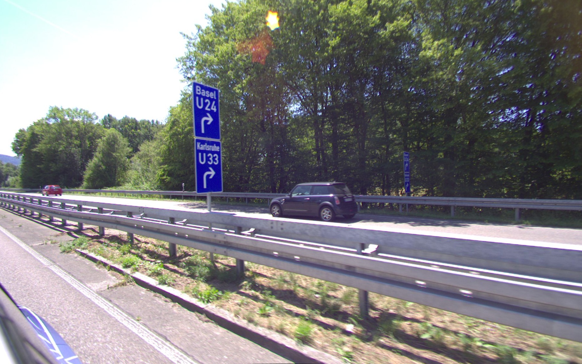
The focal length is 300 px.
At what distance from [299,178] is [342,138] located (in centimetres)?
427

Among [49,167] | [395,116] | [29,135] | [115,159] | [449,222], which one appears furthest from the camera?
[29,135]

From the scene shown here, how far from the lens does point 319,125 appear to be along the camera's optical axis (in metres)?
19.5

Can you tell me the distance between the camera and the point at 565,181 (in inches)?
552

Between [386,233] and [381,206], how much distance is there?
101 cm

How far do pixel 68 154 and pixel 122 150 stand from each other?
704 inches

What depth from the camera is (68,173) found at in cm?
6277

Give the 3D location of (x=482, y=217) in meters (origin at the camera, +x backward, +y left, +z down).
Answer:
(-12.45, -8.05, 1.46)

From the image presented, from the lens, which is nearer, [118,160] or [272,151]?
[272,151]

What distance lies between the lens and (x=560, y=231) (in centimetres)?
833

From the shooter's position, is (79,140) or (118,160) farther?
(79,140)

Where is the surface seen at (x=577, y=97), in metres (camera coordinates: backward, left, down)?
(-10.46, -10.06, -2.79)

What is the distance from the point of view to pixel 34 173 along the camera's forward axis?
2797 inches

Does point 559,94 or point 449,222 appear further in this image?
point 559,94

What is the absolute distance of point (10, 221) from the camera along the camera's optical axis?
1290 centimetres

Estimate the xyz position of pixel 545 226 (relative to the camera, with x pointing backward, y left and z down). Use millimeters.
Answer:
(-9379, -8027, 1367)

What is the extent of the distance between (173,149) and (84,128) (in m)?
46.6

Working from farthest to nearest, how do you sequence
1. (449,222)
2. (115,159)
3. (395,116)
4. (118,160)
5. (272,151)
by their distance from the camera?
(118,160) → (115,159) → (272,151) → (395,116) → (449,222)

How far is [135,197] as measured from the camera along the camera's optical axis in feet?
109

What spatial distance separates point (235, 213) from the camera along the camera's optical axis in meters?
15.2

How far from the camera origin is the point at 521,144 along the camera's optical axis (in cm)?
1327

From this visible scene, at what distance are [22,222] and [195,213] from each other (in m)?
6.99

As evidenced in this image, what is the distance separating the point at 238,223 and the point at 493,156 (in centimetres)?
1265
